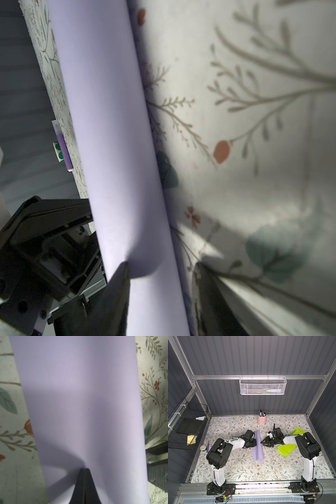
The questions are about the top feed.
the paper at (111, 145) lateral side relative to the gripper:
left
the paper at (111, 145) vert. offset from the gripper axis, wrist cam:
2.3in up
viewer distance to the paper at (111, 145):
3.2in
